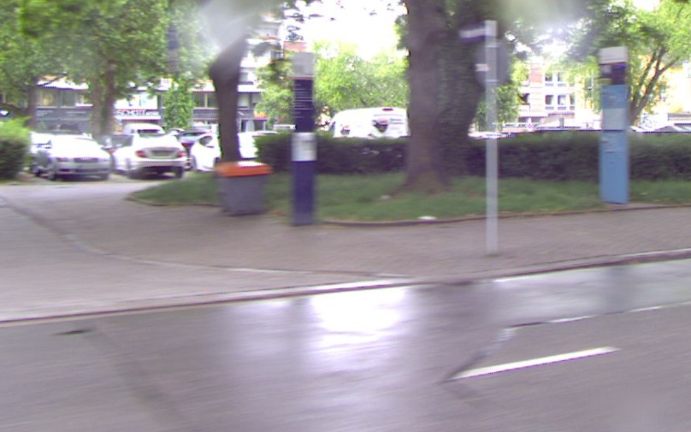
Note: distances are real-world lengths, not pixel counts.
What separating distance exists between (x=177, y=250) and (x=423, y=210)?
4.02m

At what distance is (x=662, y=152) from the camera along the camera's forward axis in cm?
1902

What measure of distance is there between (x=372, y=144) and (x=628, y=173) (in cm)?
727

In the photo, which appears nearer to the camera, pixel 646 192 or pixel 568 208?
pixel 568 208

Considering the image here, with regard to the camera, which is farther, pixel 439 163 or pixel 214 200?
pixel 439 163

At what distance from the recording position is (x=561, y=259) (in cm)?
988

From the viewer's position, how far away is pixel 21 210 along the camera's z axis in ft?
52.6

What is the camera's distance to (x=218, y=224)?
12645mm

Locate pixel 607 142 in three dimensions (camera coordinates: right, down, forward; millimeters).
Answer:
(4881, -1304, 15331)

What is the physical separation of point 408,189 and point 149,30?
31.0 m

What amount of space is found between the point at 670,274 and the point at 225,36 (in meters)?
12.5

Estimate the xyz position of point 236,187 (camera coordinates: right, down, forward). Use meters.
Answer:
(-1.83, -0.47, 14.45)

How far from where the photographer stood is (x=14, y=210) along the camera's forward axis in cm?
1645

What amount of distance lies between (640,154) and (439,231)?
357 inches

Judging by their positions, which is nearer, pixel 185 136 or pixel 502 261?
pixel 502 261

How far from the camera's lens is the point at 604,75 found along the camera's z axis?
1527 centimetres

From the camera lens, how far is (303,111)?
12803 millimetres

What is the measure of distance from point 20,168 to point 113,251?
20.1 m

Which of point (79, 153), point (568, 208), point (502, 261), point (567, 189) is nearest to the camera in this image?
point (502, 261)

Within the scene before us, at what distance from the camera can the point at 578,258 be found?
393 inches

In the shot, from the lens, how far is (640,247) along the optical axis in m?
10.5

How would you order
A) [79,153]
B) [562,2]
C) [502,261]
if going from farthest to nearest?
[79,153] > [562,2] > [502,261]

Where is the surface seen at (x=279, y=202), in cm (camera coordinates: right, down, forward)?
(-112, -24, 1472)
